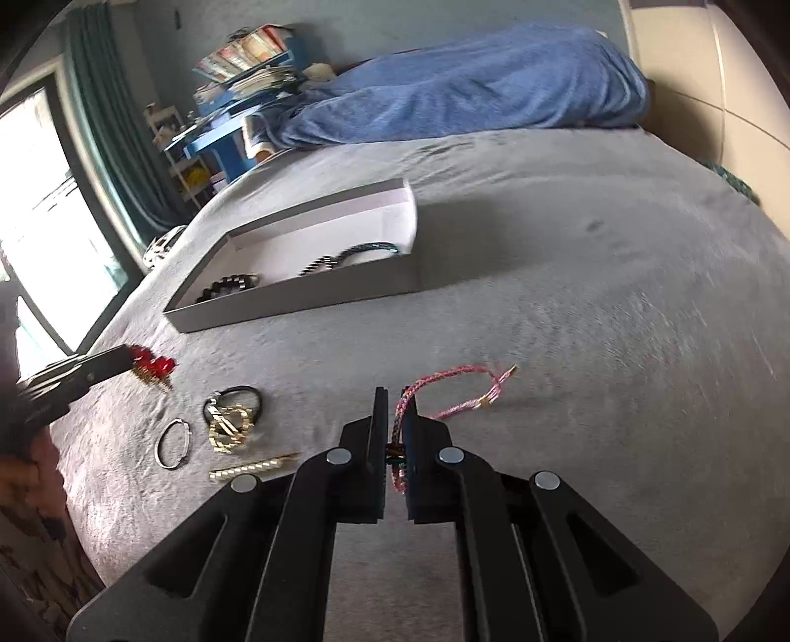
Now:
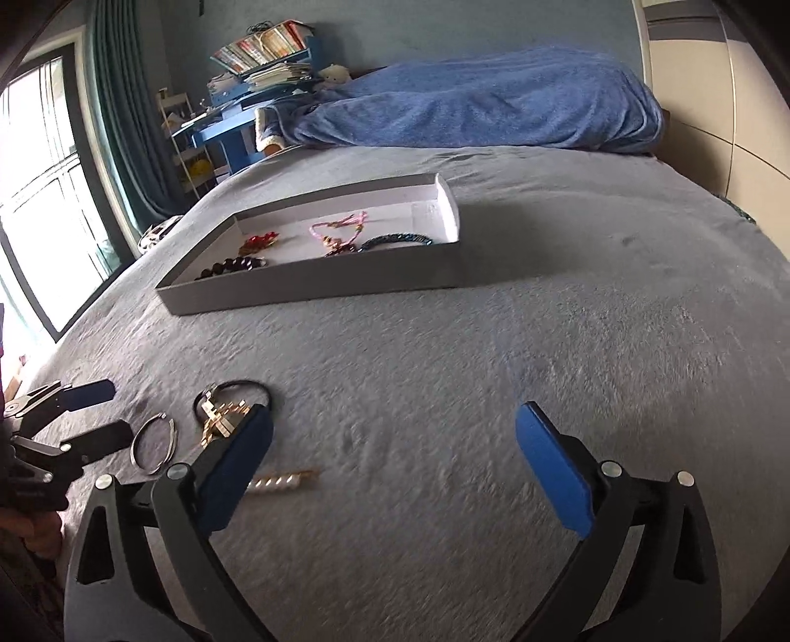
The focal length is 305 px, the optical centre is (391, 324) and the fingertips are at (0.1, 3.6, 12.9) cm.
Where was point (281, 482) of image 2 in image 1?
[268, 465]
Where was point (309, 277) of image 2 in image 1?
[291, 293]
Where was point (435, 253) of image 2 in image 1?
[394, 264]
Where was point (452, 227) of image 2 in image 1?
[410, 237]
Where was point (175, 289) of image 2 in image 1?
[179, 312]
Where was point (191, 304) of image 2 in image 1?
[195, 323]
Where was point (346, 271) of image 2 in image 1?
[321, 286]
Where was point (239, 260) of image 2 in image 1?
[234, 278]
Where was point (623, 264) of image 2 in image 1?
[584, 252]
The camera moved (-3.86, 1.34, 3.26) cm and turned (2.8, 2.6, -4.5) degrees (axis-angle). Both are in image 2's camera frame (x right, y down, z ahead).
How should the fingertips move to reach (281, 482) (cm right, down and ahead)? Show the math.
Match in image 1: (268, 465)
Lens distortion: too large to triangulate
Depth by eye ≈ 12.4 cm
Right of the camera ≈ -5.2 cm
Down from the camera ≈ 7.5 cm
Offset = (right, down, depth) - fingertips = (-5.2, 7.5, 12.4) - (0.1, 3.6, 12.9) = (-5.3, 3.9, -0.5) cm
Between the fingers? no
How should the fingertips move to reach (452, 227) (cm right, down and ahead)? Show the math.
Match in image 1: (410, 237)
Lens distortion: small
Corrected for the turn = (410, 237) rotated by (-2.8, -2.6, 4.5) degrees = (402, 254)
Parallax in x = 402 - 452 = -50 px
Pixels from centre = 402 - 391 = 11 px
Depth = (focal length × move right - pixels from centre × move ahead) / parallax = (305 × (-3.86) - 11 × 3.26) / (-50) = (-1177.3 - 35.86) / (-50) = -1213.16 / (-50) = 24.3 cm
Right of the camera ≈ 5.1 cm
Down from the camera ≈ -8.1 cm
Offset = (right, down, depth) - fingertips = (5.1, -8.1, 24.3) - (0.1, 3.6, 12.9) = (5.0, -11.7, 11.4) cm
Between the fingers? no
